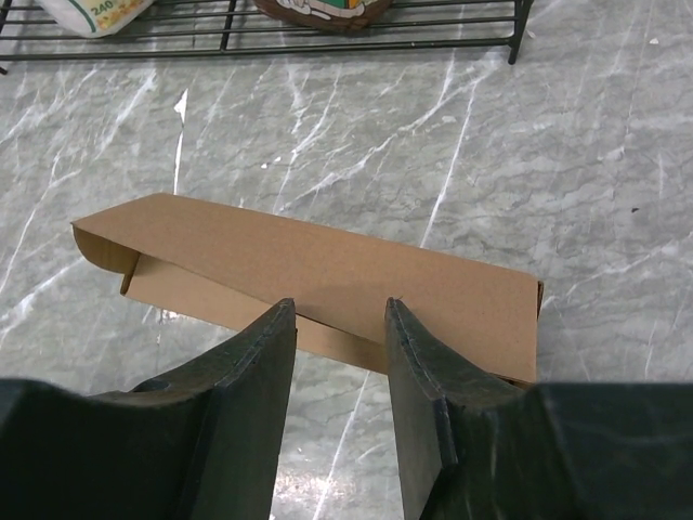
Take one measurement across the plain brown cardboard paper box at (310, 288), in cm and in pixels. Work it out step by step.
Actual size ≈ 17.9 cm
Endpoints: (75, 234), (535, 341)
Size in pixels = √((535 − 75)² + (341 − 234)²) = 472 px
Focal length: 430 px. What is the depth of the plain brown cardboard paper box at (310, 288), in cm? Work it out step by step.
Depth = focal length × actual size ÷ size in pixels = 430 × 17.9 ÷ 472 = 16.3 cm
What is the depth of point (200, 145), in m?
0.32
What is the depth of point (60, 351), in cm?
30.0
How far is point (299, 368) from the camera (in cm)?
26.8
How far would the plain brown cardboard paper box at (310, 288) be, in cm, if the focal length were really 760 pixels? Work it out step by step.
Depth = focal length × actual size ÷ size in pixels = 760 × 17.9 ÷ 472 = 28.8 cm
